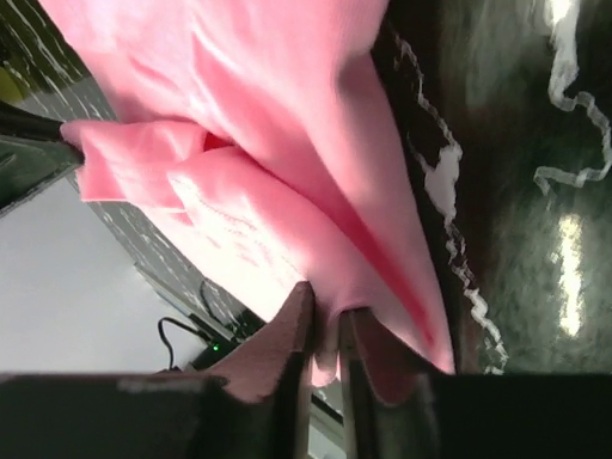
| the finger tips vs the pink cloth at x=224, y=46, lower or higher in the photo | lower |
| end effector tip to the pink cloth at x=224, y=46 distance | 3.1 inches |
